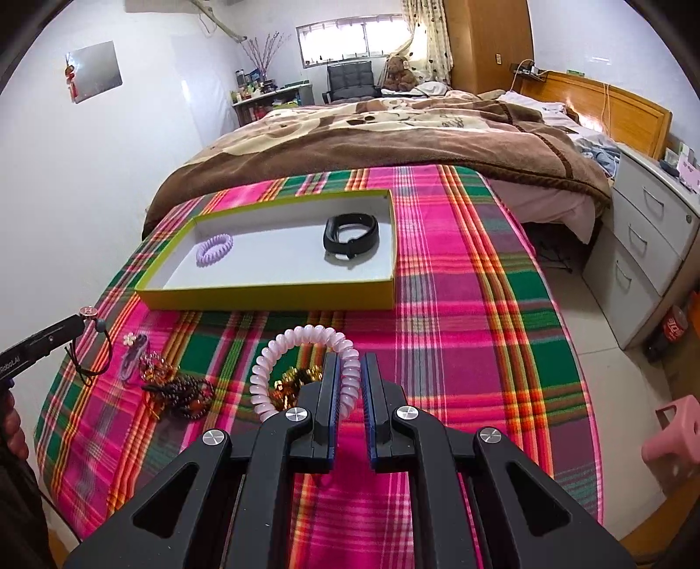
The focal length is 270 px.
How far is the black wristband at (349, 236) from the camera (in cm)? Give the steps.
Physical span ≈ 5.4 cm
Edge pixels: (323, 236), (378, 236)
Span in the image = 378 - 323 = 55 px
Depth = focal length · physical span / span in the image = 270 · 5.4 / 55 = 26.5 cm
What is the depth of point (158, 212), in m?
0.77
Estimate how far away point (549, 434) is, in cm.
11.7
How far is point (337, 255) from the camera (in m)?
0.26
